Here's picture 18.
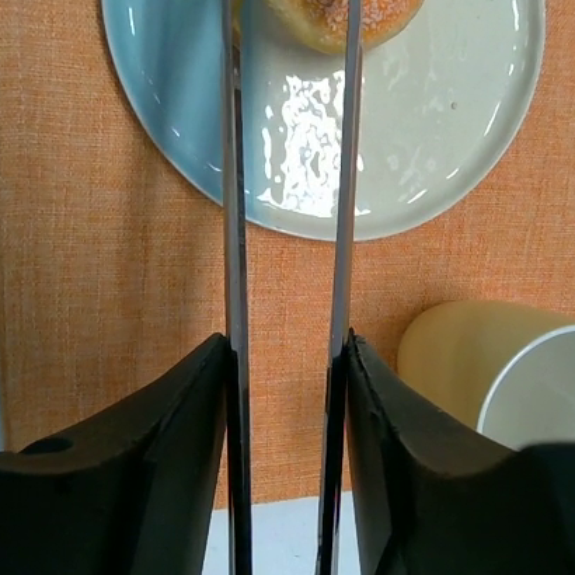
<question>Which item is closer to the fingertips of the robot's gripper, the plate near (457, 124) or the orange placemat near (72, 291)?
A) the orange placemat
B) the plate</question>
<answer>A) the orange placemat</answer>
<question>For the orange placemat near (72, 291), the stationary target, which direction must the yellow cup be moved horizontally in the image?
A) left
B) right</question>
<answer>A) left</answer>
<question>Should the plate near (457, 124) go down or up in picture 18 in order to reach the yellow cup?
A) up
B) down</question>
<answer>B) down</answer>
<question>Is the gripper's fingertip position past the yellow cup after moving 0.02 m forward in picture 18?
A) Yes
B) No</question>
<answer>B) No</answer>
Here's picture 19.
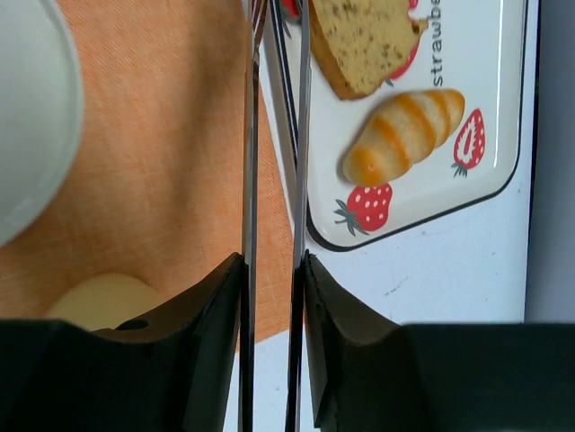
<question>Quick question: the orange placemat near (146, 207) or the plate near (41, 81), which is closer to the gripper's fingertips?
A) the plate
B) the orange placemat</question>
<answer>B) the orange placemat</answer>
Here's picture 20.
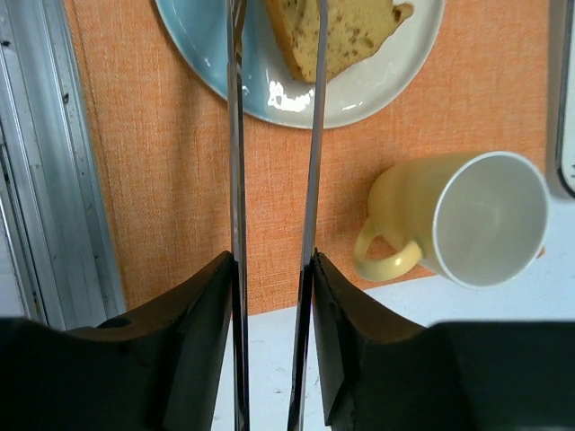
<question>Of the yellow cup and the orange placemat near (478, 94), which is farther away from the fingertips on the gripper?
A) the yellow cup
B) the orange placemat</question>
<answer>B) the orange placemat</answer>
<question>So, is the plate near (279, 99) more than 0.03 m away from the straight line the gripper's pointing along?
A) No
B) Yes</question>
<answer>A) No</answer>
